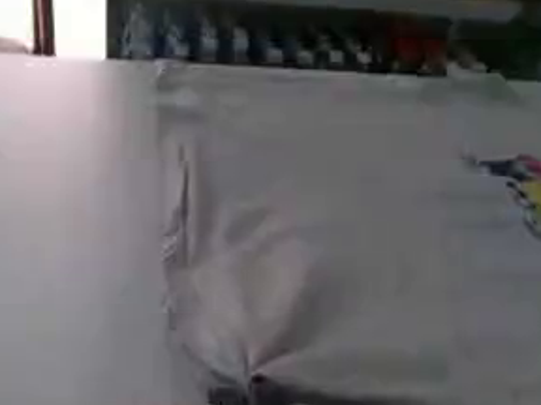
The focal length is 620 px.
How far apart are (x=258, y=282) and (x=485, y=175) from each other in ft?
0.803

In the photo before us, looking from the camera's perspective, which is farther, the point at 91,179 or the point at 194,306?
the point at 91,179

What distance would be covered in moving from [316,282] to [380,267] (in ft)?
0.139

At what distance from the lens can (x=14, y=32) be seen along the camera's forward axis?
1831mm

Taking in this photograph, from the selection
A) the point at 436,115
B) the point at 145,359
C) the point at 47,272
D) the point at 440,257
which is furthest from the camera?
the point at 436,115

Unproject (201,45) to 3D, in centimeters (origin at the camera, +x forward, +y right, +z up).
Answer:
(137.3, -15.4, 34.1)

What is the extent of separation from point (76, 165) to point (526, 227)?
0.314 m

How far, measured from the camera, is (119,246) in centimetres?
35.8

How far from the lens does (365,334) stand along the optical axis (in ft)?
0.994

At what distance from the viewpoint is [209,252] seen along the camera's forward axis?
0.356 m

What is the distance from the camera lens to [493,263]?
0.386m

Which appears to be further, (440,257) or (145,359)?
(440,257)

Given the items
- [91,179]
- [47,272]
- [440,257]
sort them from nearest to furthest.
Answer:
[47,272]
[440,257]
[91,179]

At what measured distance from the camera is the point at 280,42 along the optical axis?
1.493 m

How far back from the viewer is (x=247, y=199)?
41.7 cm

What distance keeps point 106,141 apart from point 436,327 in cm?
28.4

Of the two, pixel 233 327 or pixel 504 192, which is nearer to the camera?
pixel 233 327

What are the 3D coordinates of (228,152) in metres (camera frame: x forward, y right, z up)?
(0.476, -0.034, 0.037)

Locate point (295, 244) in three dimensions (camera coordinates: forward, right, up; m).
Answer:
(0.376, 0.014, -0.026)

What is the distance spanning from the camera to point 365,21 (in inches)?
63.62

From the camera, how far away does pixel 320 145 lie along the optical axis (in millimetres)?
510

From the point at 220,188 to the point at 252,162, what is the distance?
51mm

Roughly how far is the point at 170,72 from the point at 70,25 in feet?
4.514
